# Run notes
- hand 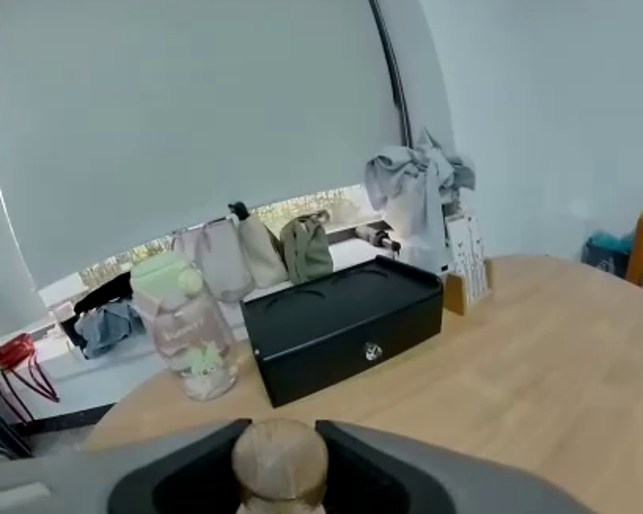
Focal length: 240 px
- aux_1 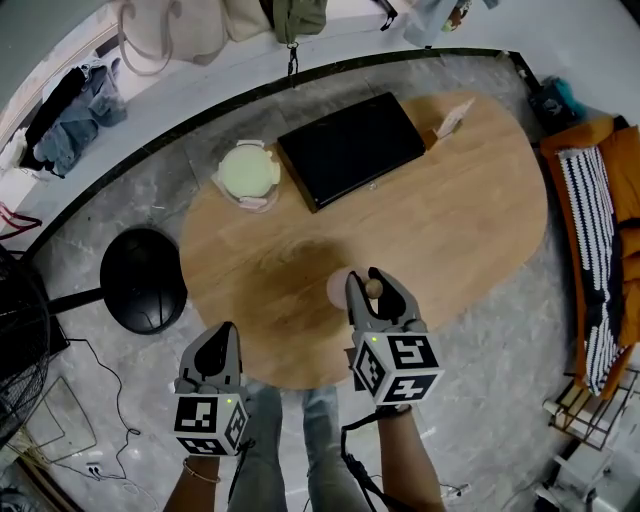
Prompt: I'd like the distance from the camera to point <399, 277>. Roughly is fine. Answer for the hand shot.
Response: 0.34m

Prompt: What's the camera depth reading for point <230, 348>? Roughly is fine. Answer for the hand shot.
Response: 0.27m

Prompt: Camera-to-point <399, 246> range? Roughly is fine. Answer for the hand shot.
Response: 0.83m

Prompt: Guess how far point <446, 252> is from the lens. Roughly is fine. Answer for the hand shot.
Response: 0.80m

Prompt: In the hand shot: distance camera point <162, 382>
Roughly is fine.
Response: 0.27m

